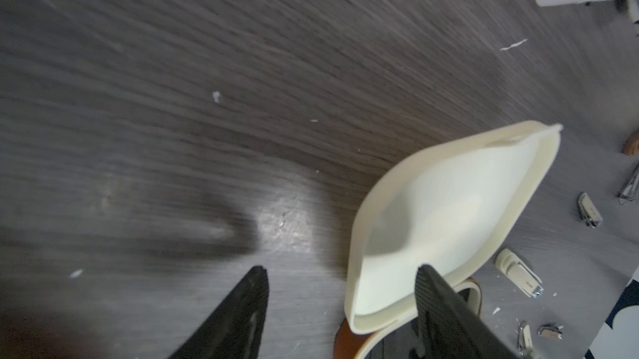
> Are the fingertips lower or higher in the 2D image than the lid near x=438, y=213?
lower
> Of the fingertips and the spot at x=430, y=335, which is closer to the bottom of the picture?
the spot at x=430, y=335
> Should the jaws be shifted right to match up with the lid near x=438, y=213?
yes
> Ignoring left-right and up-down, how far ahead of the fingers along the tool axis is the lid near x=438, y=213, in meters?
0.024 meters
